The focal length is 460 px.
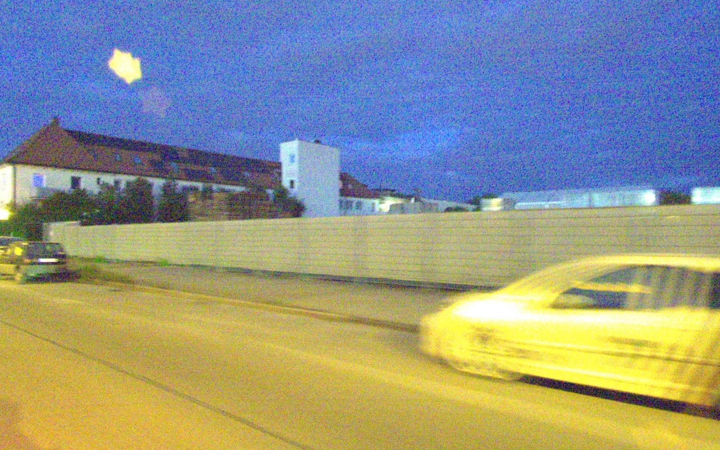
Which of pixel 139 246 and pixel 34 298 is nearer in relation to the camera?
pixel 34 298

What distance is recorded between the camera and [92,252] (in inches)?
1068

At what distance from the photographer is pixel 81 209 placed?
40.5 meters

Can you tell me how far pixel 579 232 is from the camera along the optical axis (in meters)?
10.5

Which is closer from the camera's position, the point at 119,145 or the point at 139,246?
the point at 139,246

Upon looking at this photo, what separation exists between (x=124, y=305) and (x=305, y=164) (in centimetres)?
5172

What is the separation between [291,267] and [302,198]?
4550 cm

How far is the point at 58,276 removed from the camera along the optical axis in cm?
1646

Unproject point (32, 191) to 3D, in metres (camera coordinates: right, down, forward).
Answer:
(-28.92, -2.91, 39.67)

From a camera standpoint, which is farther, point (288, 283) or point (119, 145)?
point (119, 145)

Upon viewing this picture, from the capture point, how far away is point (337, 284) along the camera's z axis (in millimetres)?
15342

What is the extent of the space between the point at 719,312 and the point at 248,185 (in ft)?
188

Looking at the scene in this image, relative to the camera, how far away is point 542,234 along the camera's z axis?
10991 millimetres

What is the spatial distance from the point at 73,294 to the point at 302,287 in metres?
6.80

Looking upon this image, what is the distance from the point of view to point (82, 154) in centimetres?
4402

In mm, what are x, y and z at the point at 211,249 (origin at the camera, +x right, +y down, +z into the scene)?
(-6353, 1004, 19464)

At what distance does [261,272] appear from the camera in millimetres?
18678

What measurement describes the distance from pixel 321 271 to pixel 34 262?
9755 mm

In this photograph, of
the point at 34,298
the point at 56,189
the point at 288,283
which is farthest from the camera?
the point at 56,189

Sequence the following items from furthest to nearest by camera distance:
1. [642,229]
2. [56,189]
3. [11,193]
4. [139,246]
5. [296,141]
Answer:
[296,141], [56,189], [11,193], [139,246], [642,229]

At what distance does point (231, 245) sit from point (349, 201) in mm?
54958

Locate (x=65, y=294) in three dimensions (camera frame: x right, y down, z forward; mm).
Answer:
(-8855, 2017, 13575)

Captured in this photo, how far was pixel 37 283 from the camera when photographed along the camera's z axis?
1639cm
